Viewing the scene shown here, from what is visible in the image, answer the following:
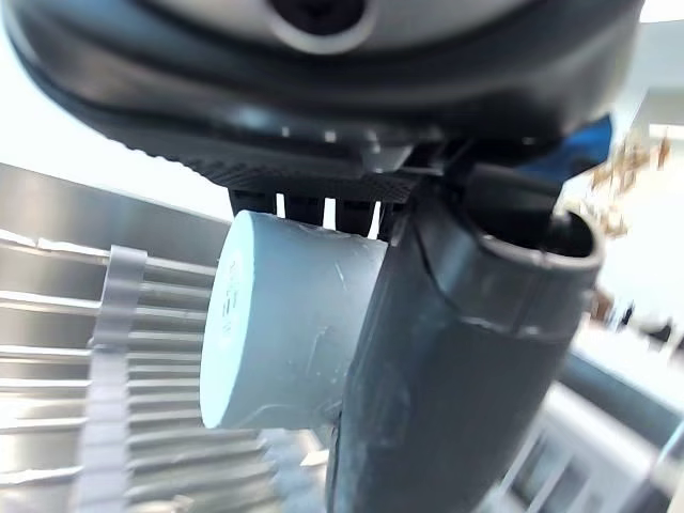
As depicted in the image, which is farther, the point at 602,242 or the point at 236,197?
the point at 236,197

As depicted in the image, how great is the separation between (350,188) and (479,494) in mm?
86

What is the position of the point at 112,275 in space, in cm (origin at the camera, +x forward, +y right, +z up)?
(25.2, -19.0, -0.6)

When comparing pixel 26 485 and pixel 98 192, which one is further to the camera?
pixel 98 192

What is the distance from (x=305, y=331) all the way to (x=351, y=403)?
26 mm

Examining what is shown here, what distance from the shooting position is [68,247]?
0.25 meters

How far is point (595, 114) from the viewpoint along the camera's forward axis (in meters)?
0.05

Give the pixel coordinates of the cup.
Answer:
(283, 320)

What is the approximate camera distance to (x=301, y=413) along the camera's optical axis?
97 mm

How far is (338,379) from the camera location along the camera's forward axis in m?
0.10

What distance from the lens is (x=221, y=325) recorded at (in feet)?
0.36

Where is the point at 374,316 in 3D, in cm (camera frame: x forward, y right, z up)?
(7.5, 0.4, -1.1)

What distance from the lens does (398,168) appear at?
64 millimetres

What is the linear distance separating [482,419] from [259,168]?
78 mm

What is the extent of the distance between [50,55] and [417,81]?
0.182 ft

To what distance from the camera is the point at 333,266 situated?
10.0cm

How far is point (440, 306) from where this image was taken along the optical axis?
0.197 ft
